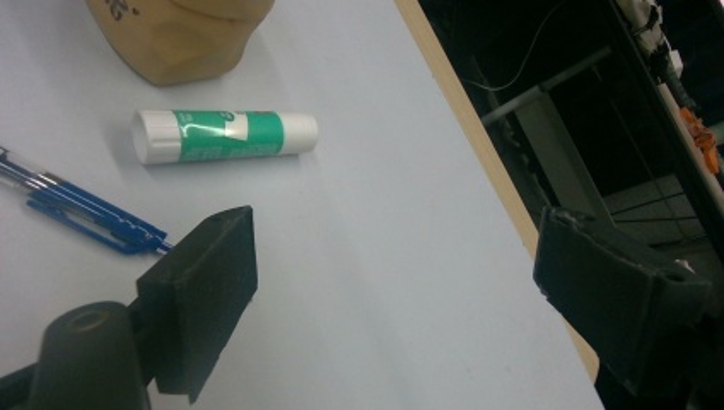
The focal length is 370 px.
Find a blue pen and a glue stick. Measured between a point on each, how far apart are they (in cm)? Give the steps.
Blue pen: pixel (75, 209), depth ≈ 14.8 cm
Glue stick: pixel (180, 135), depth ≈ 17.1 cm
Difference across the image ≈ 4.6 cm
Depth difference = 17.1 - 14.8 = 2.3 cm
Total distance = sqrt(difference across the image^2 + depth difference^2) = sqrt(4.6^2 + 2.3^2) = 5.1 cm
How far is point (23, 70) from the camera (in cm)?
16.1
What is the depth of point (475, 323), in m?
0.294
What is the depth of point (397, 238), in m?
0.271
